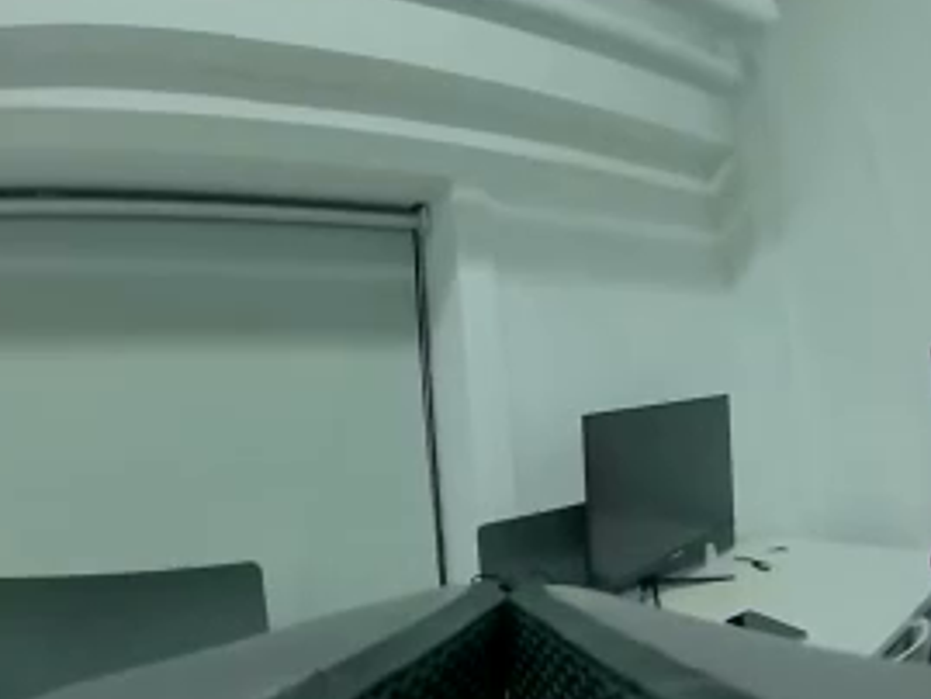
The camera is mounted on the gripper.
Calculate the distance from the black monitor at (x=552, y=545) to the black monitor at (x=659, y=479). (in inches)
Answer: 10.8
